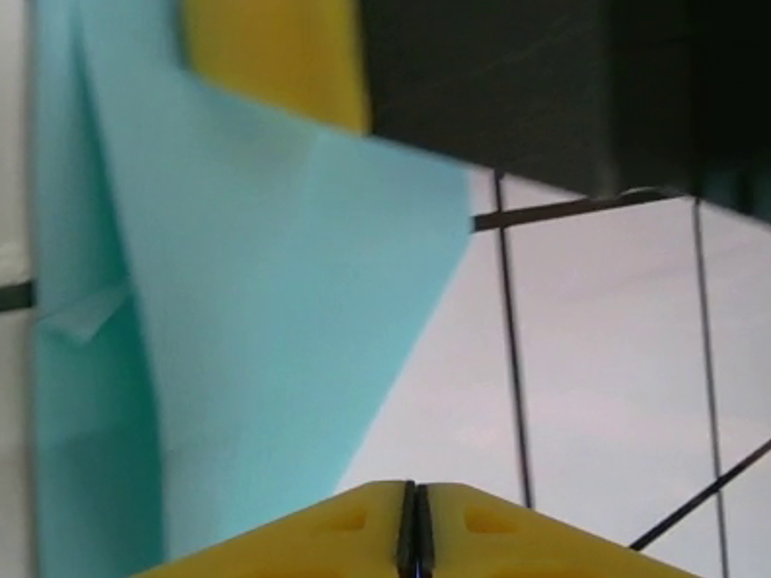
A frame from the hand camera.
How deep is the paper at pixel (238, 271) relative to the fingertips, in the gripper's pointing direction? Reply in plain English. The forward offset of the paper at pixel (238, 271) from the gripper's fingertips along the tool axis is 2.0 inches.
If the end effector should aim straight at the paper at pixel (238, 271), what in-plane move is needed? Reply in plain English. For the TCP to aim directly at the paper at pixel (238, 271), the required in-plane correction is 1.2 inches to the left and 0.3 inches up.
